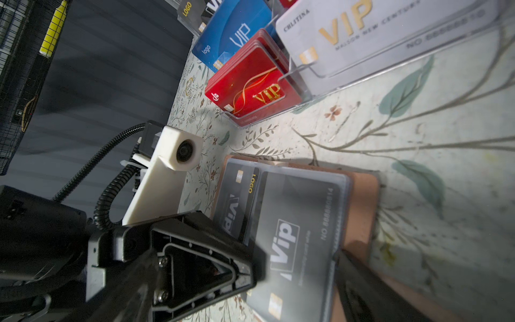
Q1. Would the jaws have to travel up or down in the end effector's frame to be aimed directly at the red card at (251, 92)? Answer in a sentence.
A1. To aim directly at the red card at (251, 92), the end effector must shift, in its own frame, up.

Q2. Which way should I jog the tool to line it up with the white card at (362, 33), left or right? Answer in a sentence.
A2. The white card at (362, 33) lies to the gripper's right.

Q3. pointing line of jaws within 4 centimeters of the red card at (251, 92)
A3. no

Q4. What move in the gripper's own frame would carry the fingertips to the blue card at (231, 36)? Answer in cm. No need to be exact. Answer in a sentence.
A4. In the end effector's own frame, reaching the blue card at (231, 36) takes a move of 1 centimeter left, 10 centimeters up and 12 centimeters forward.

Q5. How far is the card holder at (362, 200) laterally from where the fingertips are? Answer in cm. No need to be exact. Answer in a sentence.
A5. Lining my fingers up with the card holder at (362, 200) takes a sideways move of 6 centimeters right.

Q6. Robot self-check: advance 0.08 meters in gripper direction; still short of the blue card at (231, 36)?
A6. yes

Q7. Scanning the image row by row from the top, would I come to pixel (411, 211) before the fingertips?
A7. Yes.

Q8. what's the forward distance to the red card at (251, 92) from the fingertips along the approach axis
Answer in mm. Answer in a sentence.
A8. In the pointing direction, the distance still to close between the jaws and the red card at (251, 92) is 107 millimeters.

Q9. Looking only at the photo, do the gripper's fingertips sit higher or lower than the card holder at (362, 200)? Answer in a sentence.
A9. In the photo, the gripper's fingertips appear lower than the card holder at (362, 200).

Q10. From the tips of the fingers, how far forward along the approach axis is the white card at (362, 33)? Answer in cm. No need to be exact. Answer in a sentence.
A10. The fingertips would draw even with the white card at (362, 33) after a forward move of 5 centimeters.

